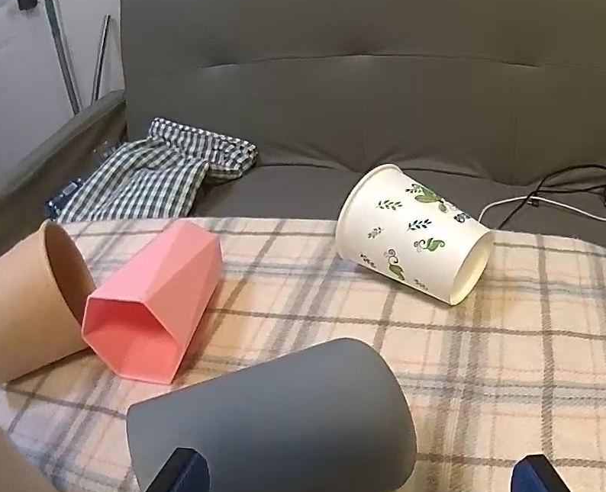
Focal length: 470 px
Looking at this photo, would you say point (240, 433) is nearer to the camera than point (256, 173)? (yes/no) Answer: yes
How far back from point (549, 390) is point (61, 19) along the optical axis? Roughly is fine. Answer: The depth gap between point (549, 390) and the farther point (61, 19) is 88 cm.
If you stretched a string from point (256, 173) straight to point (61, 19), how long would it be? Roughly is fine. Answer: The estimated distance from point (61, 19) to point (256, 173) is 80 cm.
